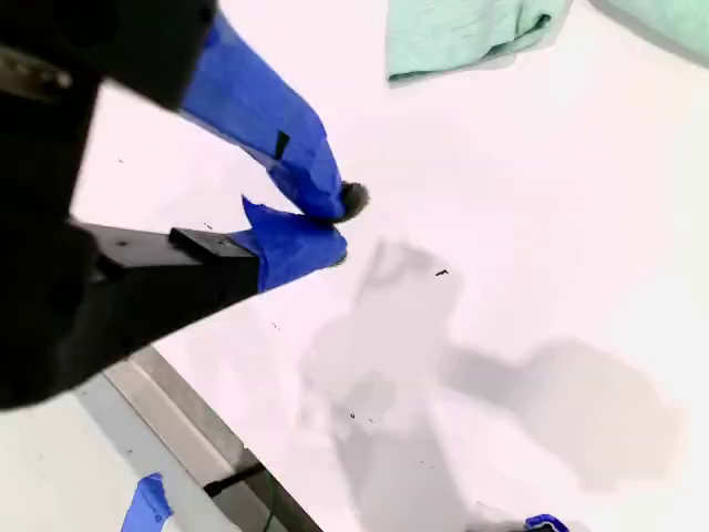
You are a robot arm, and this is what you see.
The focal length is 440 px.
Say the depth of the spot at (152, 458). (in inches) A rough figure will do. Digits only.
9
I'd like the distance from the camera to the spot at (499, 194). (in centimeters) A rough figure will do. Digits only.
15
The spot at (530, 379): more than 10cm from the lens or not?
yes
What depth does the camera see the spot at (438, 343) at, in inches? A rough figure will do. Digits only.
7
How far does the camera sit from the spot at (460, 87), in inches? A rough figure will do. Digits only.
6
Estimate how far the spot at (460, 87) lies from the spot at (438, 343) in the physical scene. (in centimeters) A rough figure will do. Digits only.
10
